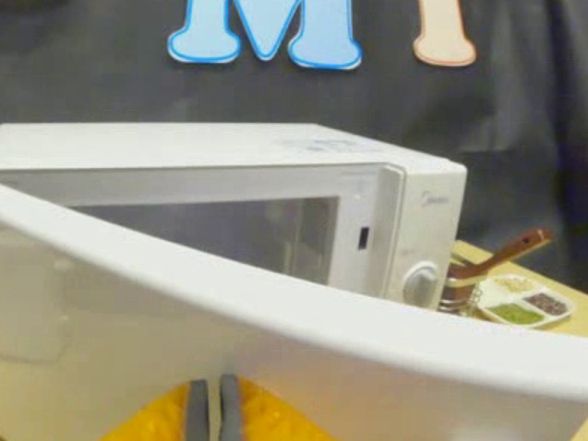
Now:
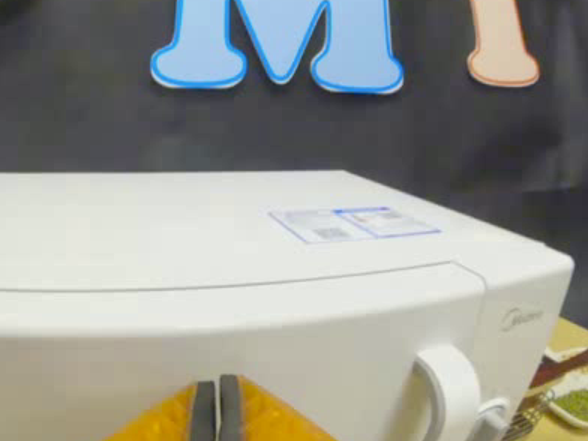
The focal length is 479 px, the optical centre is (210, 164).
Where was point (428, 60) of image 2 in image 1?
[381, 43]
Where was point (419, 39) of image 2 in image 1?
[374, 27]
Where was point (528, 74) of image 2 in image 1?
[466, 56]
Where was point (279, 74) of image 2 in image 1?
[265, 52]
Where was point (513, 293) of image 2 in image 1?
[426, 179]
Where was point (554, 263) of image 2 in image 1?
[453, 165]
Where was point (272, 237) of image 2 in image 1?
[280, 149]
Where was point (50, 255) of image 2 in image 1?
[158, 154]
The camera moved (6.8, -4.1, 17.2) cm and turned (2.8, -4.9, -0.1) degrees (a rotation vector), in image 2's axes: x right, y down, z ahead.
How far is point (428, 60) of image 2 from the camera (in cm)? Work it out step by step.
Match in image 1: (381, 43)
Lens distortion: too large to triangulate
Depth by eye ≈ 65.9 cm
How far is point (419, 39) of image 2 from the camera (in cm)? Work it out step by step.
Match in image 1: (374, 27)
Lens distortion: too large to triangulate
Depth by eye ≈ 65.5 cm
